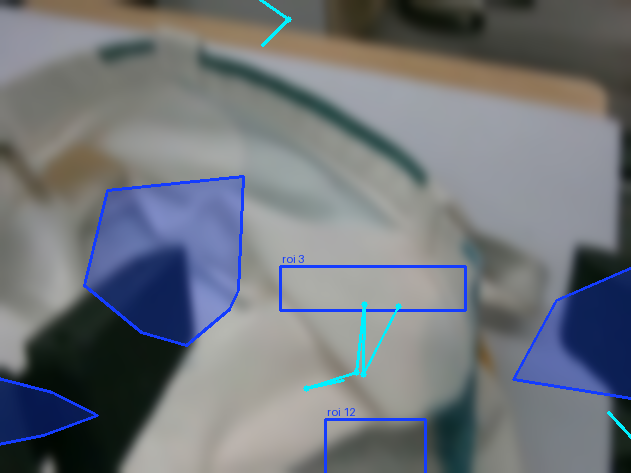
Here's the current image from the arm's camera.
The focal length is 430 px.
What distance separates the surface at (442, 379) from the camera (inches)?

7.1

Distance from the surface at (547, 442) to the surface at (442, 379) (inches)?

2.9

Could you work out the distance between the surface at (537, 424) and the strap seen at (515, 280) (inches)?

2.8

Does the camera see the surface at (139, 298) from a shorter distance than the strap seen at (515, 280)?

Yes.

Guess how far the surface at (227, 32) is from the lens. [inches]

21.7

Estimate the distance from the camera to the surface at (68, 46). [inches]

20.3

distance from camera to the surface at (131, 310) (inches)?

2.9

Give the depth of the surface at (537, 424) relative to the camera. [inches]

8.1

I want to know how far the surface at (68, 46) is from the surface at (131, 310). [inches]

22.2

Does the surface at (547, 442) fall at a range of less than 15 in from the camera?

Yes.

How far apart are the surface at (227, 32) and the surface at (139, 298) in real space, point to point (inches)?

21.8

